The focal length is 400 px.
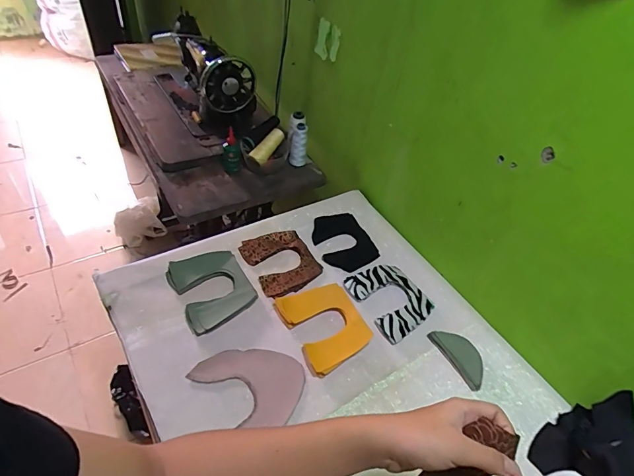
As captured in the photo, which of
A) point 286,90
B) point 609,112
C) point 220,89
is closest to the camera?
point 609,112

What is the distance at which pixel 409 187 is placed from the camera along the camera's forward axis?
86.8cm

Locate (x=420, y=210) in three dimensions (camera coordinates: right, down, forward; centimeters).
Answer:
(22.4, -5.9, 86.0)

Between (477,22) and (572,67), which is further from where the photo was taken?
(477,22)

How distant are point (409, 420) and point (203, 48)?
1.026m

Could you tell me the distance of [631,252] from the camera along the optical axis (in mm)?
531

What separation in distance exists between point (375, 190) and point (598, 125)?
0.509 m

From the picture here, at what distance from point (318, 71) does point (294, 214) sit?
403 millimetres

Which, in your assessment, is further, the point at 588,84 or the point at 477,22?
the point at 477,22

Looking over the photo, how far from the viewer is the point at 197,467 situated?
335mm

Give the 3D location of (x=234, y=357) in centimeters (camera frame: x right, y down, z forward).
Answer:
(-13.9, 20.0, 66.4)

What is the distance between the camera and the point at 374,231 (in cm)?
90.9

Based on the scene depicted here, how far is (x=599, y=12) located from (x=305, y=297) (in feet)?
1.965

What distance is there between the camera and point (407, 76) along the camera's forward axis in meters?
0.800

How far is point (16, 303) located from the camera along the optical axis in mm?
1554

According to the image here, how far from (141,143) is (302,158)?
447 mm

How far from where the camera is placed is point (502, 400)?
666 millimetres

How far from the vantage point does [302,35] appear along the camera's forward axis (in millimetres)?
1053

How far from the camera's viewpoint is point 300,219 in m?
0.895

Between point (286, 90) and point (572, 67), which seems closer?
point (572, 67)

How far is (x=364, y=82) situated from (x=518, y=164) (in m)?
0.430

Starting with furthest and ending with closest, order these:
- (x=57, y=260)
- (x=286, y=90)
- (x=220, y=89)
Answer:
(x=57, y=260) → (x=286, y=90) → (x=220, y=89)

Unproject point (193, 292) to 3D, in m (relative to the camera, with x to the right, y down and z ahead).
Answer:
(-0.231, 0.102, 0.740)
